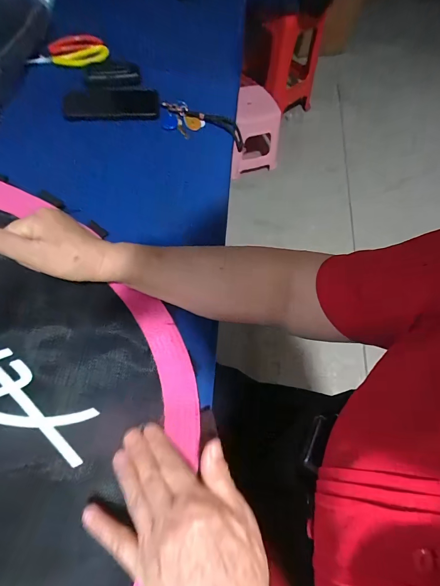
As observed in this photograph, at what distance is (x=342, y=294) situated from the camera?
0.994 ft

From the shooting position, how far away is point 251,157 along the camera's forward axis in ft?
4.864

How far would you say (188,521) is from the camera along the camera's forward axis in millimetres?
229

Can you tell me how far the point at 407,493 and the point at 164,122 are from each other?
0.598m

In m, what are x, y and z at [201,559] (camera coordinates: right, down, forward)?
(-0.013, 0.191, 0.215)

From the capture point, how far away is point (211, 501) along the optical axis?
243 mm

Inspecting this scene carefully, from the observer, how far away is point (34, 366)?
0.339 m

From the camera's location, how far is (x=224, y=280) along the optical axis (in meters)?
0.342

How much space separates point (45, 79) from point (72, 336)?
1.833ft

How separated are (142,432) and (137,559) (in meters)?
0.096

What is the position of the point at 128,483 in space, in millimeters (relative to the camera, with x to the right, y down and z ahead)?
(-83, 173, 272)

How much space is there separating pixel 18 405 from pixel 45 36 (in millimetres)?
700

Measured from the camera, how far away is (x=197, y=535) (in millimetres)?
223

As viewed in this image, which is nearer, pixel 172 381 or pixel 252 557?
pixel 252 557

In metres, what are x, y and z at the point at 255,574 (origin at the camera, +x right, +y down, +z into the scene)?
(0.026, 0.202, 0.216)

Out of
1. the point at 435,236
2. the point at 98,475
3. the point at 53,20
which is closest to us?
the point at 435,236

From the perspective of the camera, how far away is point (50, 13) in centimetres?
61.5

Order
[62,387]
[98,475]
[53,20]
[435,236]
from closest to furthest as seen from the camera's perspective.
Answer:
[435,236] → [98,475] → [62,387] → [53,20]

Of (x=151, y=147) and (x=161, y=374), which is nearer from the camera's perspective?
(x=161, y=374)

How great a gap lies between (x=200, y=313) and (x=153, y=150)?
37.7 centimetres

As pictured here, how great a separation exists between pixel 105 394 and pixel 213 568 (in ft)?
0.621

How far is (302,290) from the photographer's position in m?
0.335

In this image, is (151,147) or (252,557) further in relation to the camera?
(151,147)
